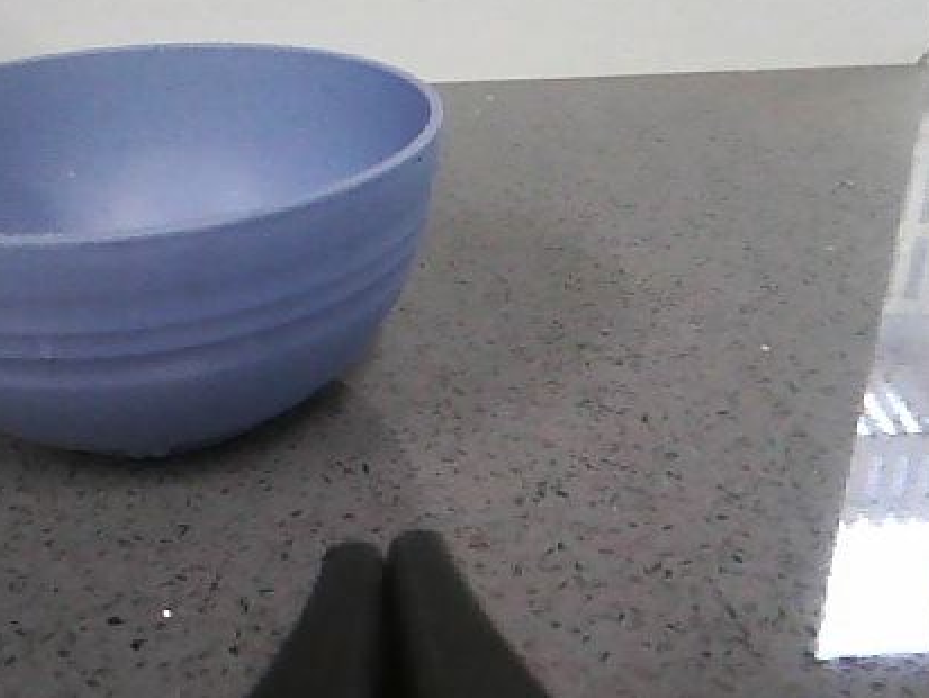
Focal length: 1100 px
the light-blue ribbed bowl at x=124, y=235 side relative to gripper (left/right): Left
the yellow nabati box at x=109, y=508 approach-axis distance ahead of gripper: Not in this picture
